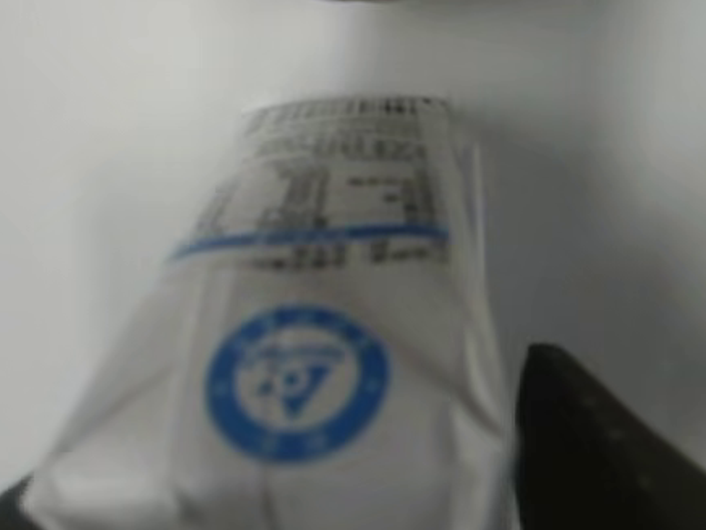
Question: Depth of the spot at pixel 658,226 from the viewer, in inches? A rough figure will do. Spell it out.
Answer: five inches

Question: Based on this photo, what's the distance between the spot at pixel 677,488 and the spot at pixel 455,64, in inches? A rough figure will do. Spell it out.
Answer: three inches

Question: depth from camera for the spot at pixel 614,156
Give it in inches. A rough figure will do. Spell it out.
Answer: five inches

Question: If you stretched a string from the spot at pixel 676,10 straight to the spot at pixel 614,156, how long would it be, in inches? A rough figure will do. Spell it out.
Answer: one inch

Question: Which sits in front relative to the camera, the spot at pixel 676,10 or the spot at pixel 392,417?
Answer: the spot at pixel 392,417

